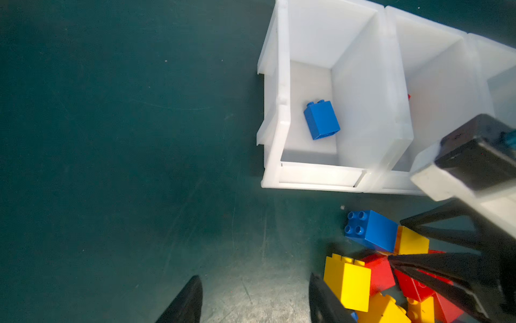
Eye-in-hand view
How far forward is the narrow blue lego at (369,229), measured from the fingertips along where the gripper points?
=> Roughly 8.5 cm ahead of the tips.
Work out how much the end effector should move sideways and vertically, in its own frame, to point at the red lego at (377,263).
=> Go 14.2 cm right and 9.4 cm down.
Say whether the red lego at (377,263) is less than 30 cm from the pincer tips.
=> Yes.
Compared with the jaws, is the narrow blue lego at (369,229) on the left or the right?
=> Right, judging by the image.
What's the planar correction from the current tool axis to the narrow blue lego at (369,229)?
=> Go 12.5 cm right and 5.3 cm down.
